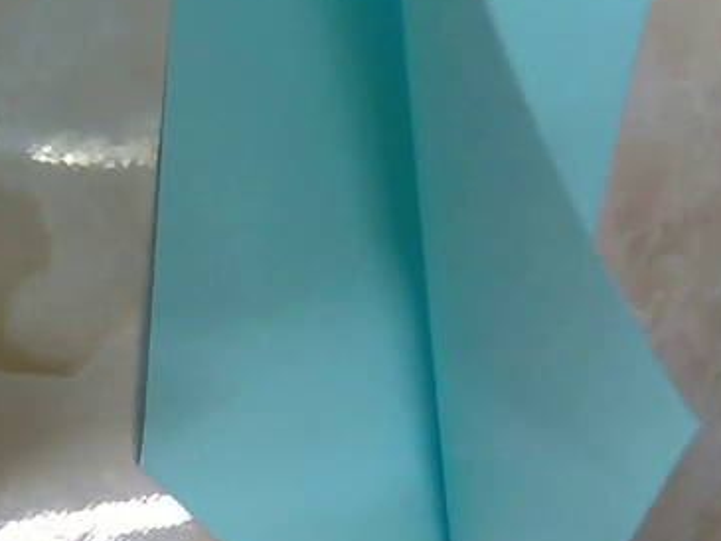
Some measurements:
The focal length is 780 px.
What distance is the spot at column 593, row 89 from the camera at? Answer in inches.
6.4 in
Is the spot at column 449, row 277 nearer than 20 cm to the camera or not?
Yes
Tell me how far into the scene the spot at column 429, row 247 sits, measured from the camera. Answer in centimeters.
13.9 cm
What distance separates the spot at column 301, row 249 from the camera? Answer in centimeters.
12.5 cm
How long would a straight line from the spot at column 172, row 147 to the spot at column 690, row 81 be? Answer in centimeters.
13.0 cm
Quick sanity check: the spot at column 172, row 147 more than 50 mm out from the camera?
Yes
